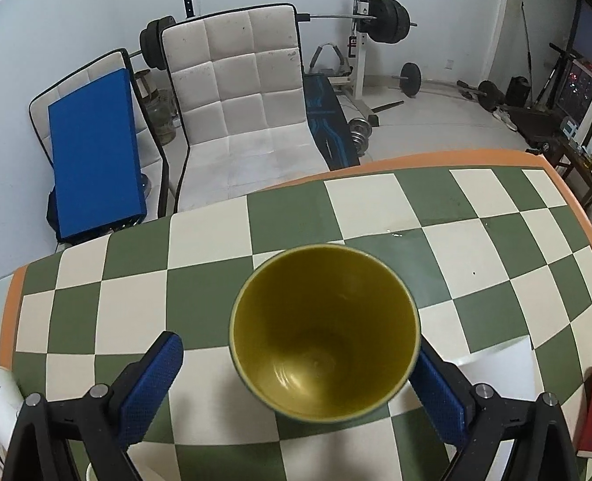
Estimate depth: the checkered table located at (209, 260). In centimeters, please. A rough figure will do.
approx. 23 cm
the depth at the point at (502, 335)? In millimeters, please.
approx. 176 mm
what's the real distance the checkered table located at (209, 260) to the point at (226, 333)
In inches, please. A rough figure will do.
approx. 3 in
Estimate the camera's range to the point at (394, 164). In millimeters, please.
approx. 301 mm
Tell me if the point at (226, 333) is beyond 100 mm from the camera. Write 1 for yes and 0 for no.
1
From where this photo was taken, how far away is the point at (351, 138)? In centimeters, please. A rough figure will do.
approx. 122 cm
